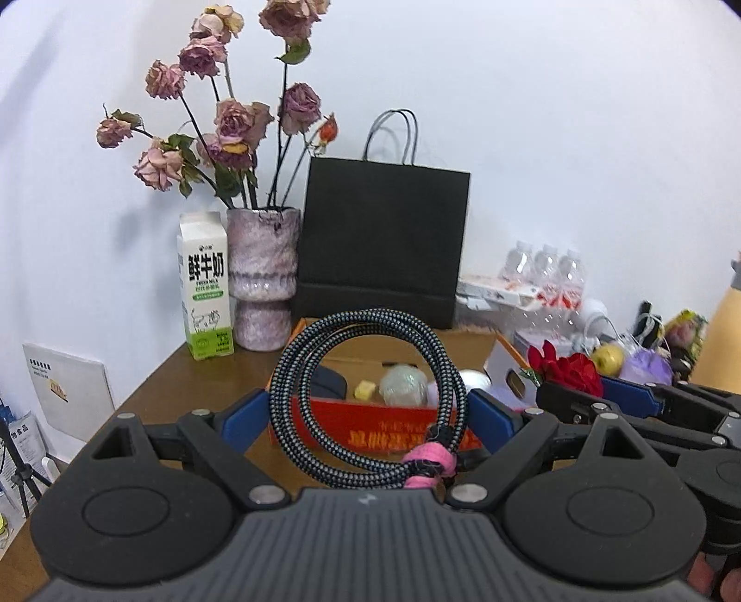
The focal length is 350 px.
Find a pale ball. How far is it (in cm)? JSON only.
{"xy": [403, 385], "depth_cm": 41.1}
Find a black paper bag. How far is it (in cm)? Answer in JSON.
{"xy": [385, 241], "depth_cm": 52.4}
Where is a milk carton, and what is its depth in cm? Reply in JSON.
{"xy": [206, 287], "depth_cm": 49.5}
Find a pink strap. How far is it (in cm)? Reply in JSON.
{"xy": [435, 451], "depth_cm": 11.9}
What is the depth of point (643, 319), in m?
0.66
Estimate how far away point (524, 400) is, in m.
0.42
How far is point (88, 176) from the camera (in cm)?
56.5
